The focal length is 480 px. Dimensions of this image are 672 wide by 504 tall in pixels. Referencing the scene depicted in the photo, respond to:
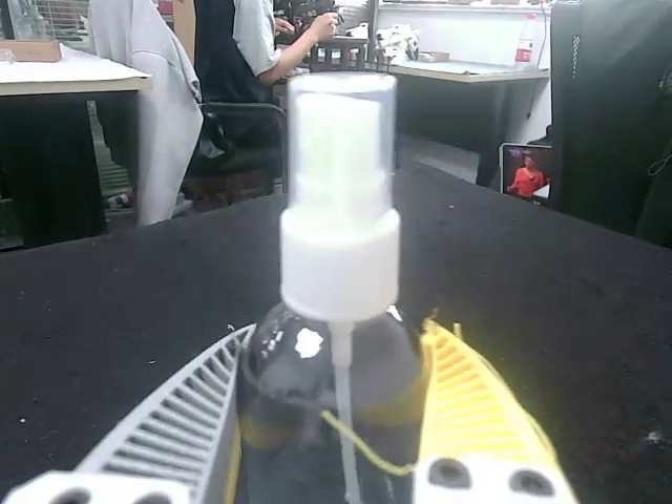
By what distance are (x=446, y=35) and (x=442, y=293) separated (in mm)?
2009

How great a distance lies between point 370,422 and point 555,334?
0.21 metres

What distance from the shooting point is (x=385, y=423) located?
0.317 ft

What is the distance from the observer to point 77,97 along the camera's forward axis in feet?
3.26

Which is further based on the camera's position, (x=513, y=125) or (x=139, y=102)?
(x=513, y=125)

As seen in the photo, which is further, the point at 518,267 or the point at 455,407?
the point at 518,267

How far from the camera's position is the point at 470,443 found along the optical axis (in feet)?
0.28

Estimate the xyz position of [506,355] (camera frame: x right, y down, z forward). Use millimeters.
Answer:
(94, 57, 248)

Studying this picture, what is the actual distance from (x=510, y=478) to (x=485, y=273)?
265 millimetres

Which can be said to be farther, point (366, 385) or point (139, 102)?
point (139, 102)

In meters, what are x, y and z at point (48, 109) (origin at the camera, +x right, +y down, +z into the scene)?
(-0.625, -0.309, 1.086)

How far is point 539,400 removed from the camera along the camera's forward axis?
0.22 meters

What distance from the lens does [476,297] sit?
29.8cm

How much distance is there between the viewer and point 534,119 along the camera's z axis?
5.749ft

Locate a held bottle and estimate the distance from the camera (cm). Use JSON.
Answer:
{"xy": [316, 383], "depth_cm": 9.6}

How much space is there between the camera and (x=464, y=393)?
9.8 centimetres

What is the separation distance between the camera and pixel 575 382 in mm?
230

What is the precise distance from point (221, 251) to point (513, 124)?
171.0 cm
